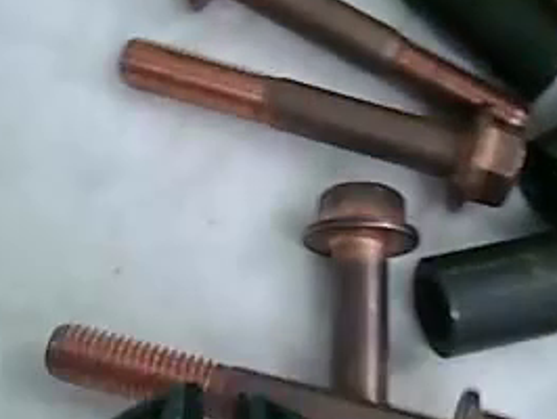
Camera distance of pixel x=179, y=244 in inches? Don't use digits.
Seven inches.
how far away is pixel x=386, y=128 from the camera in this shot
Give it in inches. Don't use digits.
Seven inches.
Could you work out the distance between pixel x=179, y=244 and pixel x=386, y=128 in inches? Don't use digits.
Two inches.
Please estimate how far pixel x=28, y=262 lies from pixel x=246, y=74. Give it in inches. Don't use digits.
Two inches.
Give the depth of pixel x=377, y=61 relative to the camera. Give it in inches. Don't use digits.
Eight inches.
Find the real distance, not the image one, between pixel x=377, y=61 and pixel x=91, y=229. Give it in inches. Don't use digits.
Three inches.
